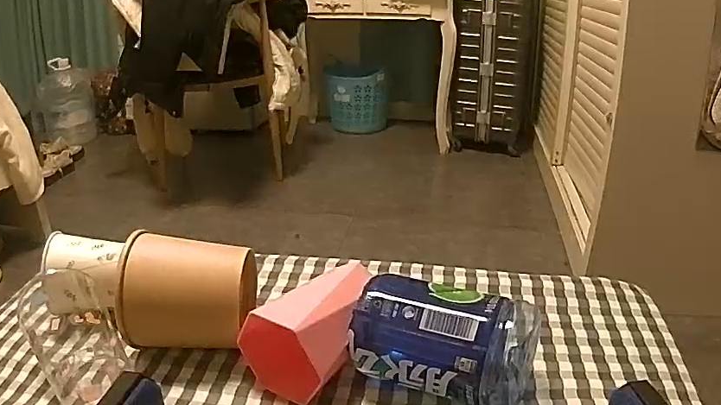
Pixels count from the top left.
The true width of the blue bottle is 6.8 centimeters.
In real life, the blue bottle is about 11.6 centimeters long.
Seen from the camera, the brown paper cup at x=183, y=294 lies at a depth of 34.0 centimeters.
